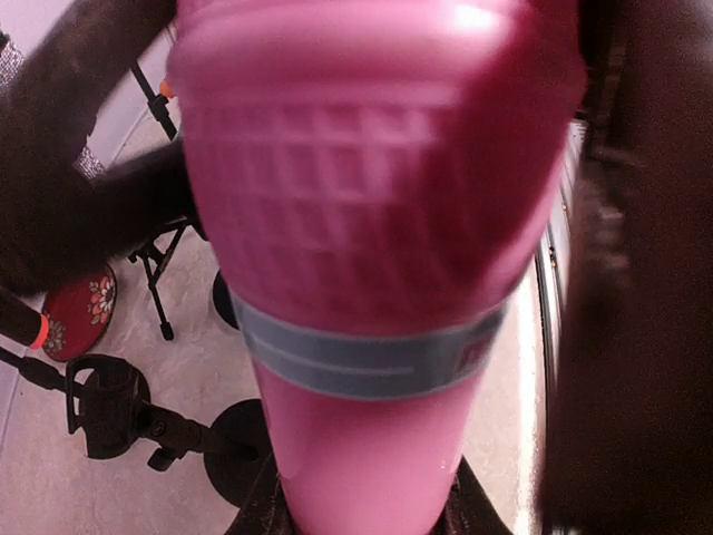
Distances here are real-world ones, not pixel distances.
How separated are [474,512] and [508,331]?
355mm

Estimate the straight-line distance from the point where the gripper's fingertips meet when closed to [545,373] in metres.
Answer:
0.329

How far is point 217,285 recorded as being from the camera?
1.485ft

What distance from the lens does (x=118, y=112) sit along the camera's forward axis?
65.5 cm

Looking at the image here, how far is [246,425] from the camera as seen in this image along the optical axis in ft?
1.180

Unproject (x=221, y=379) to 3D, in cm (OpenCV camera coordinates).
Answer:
(-14.8, 12.1, 39.9)

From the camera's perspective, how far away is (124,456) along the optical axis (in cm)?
36.1

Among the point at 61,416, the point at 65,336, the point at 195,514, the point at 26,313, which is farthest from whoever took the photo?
the point at 65,336

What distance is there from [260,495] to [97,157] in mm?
773

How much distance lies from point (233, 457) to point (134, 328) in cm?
22.2

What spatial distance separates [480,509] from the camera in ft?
0.199

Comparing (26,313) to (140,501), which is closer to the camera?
(26,313)

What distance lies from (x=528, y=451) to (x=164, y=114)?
59.7 centimetres

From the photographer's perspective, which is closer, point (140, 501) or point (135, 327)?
point (140, 501)

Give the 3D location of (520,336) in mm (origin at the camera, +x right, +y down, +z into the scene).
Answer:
(169, 71, 382)

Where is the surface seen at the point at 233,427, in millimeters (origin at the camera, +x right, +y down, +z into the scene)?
(-124, 159, 359)

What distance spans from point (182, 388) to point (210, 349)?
5.6 centimetres

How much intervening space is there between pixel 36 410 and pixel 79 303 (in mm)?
172

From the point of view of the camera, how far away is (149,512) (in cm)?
32.6

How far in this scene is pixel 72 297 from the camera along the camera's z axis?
1.559 feet

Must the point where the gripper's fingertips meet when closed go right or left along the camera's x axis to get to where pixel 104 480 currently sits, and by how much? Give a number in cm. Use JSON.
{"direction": "left", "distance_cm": 29.7}

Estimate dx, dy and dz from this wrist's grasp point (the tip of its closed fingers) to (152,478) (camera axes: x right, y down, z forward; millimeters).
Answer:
(-226, 179, 252)

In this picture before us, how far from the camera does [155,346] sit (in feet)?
1.409

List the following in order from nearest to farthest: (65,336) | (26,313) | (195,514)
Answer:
(26,313), (195,514), (65,336)

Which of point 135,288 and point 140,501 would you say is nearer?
point 140,501

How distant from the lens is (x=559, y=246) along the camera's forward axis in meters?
0.427
